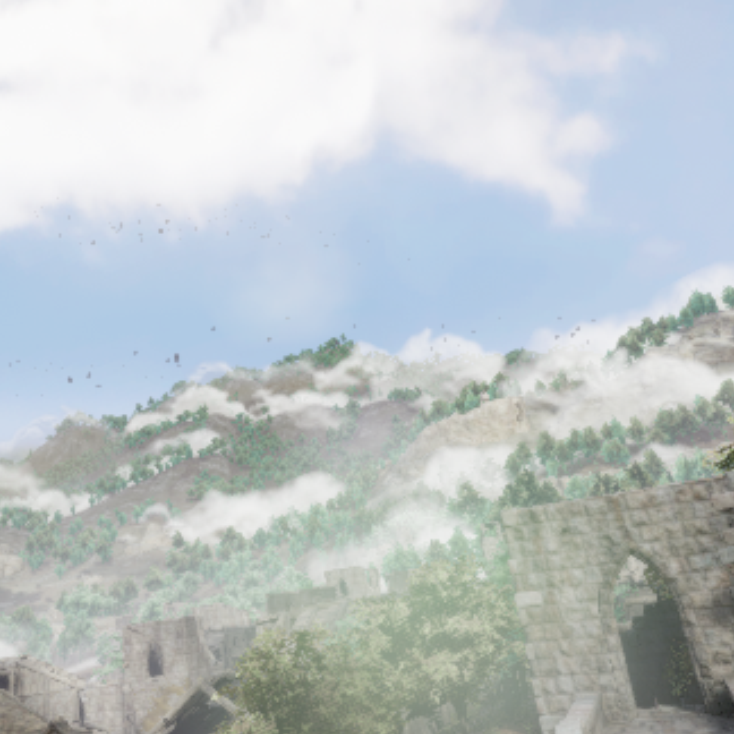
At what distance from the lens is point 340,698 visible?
18.2m

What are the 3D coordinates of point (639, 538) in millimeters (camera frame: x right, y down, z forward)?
(6772, 4387, 18716)

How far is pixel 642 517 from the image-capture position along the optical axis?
18.8 metres

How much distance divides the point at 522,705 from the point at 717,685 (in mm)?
31615

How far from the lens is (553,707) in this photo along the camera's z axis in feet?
60.3

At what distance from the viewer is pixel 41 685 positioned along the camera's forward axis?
6432cm

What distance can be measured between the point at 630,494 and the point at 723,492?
6.90 ft

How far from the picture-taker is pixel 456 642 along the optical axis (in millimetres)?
30746

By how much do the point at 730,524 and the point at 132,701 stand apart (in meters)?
53.8

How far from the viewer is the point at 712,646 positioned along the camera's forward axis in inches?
694

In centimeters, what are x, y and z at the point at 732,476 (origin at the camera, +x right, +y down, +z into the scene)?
(886, 277, 1837)

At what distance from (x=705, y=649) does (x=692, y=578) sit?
159 cm

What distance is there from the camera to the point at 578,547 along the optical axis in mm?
19141

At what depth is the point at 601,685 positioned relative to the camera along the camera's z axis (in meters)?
18.2

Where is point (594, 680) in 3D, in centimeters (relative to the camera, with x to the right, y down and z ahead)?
(551, 780, 1825)

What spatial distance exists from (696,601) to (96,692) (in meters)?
57.0

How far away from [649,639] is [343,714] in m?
10.3

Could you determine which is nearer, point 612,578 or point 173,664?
point 612,578

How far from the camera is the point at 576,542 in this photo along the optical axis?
62.9 ft
